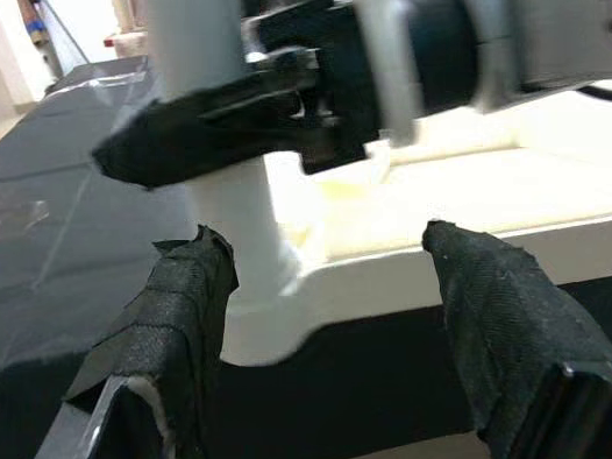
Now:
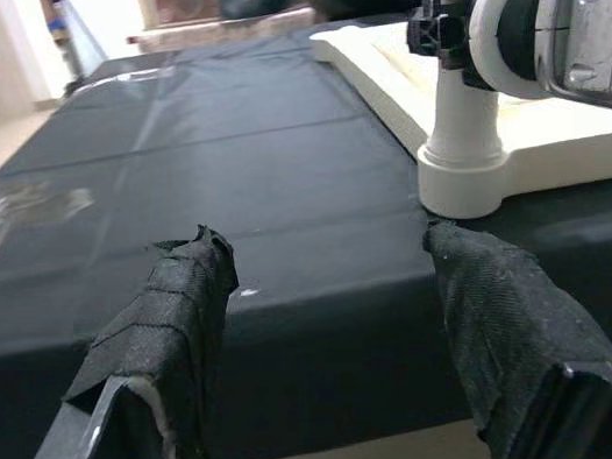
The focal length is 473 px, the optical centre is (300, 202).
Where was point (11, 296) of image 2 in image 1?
out of view
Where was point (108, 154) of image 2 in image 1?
[72, 163]
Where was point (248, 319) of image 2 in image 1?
hidden
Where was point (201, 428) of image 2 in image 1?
on the gripper
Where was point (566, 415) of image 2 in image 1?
on the gripper
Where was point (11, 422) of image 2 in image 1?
out of view
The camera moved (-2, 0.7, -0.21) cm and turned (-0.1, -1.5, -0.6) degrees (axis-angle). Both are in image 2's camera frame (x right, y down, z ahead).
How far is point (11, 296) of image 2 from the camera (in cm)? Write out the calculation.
In image 1: out of view, so can't triangulate
Depth by eye ≈ 26.8 cm
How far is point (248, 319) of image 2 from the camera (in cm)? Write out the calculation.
In image 1: hidden, so can't triangulate
Depth by eye ≈ 22.8 cm
